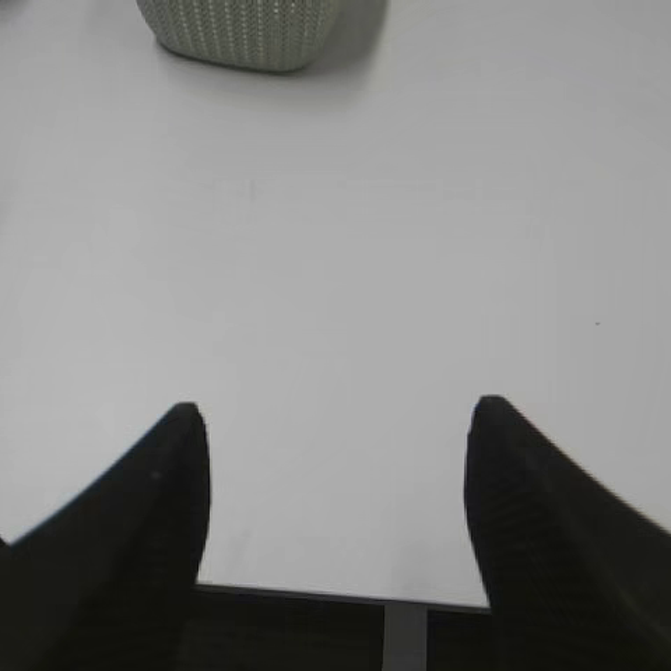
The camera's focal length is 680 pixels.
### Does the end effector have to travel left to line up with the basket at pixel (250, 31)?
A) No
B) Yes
B

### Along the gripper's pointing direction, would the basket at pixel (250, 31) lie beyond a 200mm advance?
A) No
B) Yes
B

